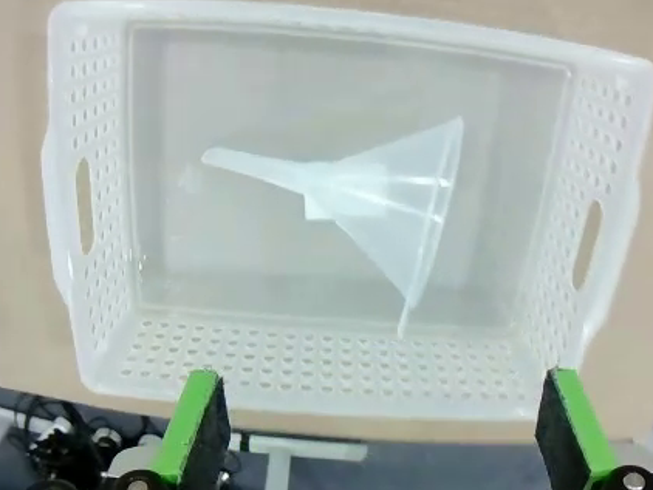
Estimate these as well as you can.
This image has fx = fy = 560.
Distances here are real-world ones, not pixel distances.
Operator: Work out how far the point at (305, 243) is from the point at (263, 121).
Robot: 8.0 centimeters
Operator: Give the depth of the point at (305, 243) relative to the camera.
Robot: About 34.7 centimeters.
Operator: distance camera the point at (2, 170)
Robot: 32.8 centimeters, roughly.
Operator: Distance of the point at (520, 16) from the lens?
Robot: It's about 28.8 centimeters away.
